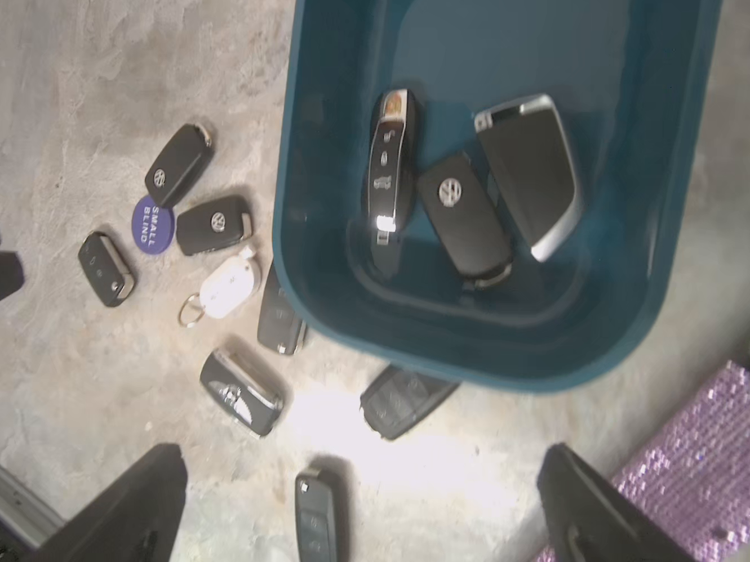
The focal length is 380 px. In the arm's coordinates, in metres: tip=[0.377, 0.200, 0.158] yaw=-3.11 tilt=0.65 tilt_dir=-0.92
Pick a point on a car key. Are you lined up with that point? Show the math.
Car key: pixel (462, 213)
Going straight down, the gripper lands at: (435, 371)
Error right in the picture: about 0.006 m
Error up in the picture: about 0.070 m
Picture right, in the arm's axes = (cos(yaw), sin(yaw)) = (cos(-3.11), sin(-3.11)) = (-1.000, -0.032)
Picture up, in the arm's axes = (-sin(yaw), cos(yaw)) = (0.032, -1.000)
Move = error right * picture right + error up * picture up = 0.006 * (-1.000, -0.032) + 0.070 * (0.032, -1.000) = (-0.004, -0.070) m
Goal = tip + move = (0.377, 0.200) + (-0.004, -0.070) = (0.373, 0.130) m
Length of the move = sqrt((-0.004)^2 + (-0.070)^2) = 0.070 m
Lined up (within 0.02 m)? 0.070 >= 0.02, so no
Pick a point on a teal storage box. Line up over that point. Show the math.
Teal storage box: pixel (506, 3)
Going straight down, the gripper lands at: (435, 371)
Error right in the picture: about 0.030 m
Error up in the picture: about 0.182 m
Picture right, in the arm's axes = (cos(yaw), sin(yaw)) = (cos(-3.11), sin(-3.11)) = (-1.000, -0.032)
Picture up, in the arm's axes = (-sin(yaw), cos(yaw)) = (0.032, -1.000)
Move = error right * picture right + error up * picture up = 0.030 * (-1.000, -0.032) + 0.182 * (0.032, -1.000) = (-0.024, -0.183) m
Goal = tip + move = (0.377, 0.200) + (-0.024, -0.183) = (0.353, 0.017) m
Length of the move = sqrt((-0.024)^2 + (-0.183)^2) = 0.185 m
Already lined up (within 0.02 m)? 0.185 >= 0.02, so no
